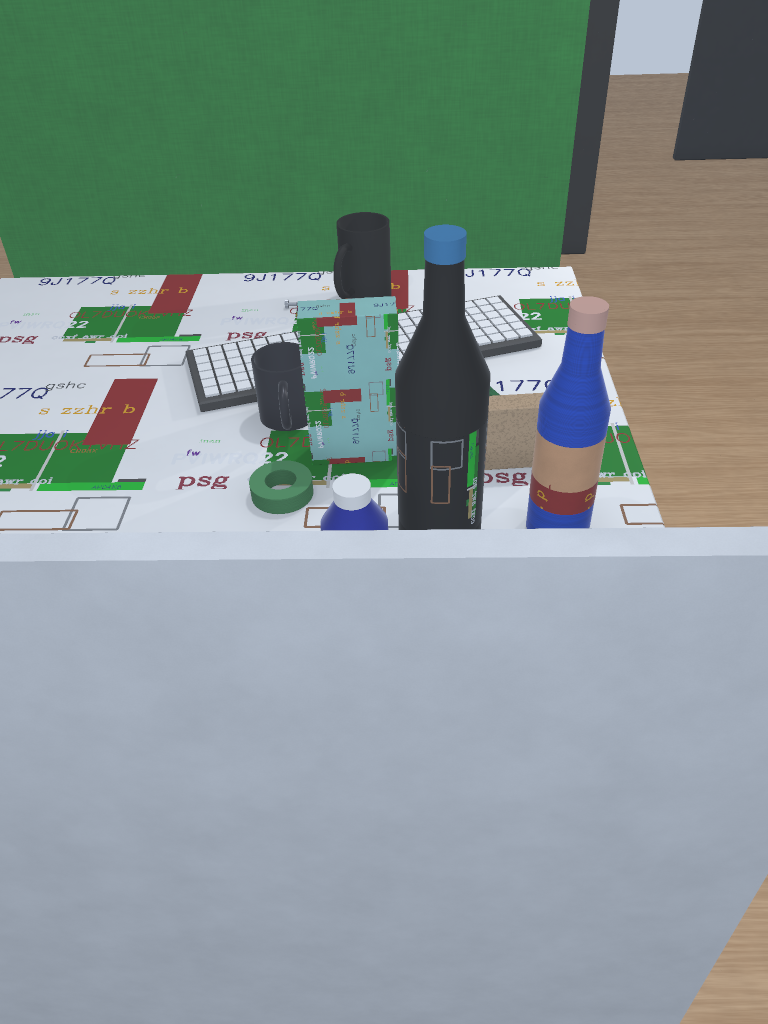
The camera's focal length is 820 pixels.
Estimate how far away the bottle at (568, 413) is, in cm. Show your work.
Actual size ≈ 5.7 cm
Edge pixels: (539, 410), (608, 418)
Size in the image = √((608 − 539)² + (418 − 410)²) = 69 px
Depth = focal length × actual size / size in the image = 820 × 5.7 / 69 = 67.7 cm
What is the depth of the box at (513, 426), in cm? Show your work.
Actual size ≈ 7.9 cm
Edge pixels: (511, 468), (515, 394)
Size in the image = √((515 − 511)² + (468 − 394)²) = 74 px
Depth = focal length × actual size / size in the image = 820 × 7.9 / 74 = 87.5 cm
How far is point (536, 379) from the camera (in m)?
0.990
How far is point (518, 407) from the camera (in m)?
0.811
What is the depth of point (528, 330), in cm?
104.6
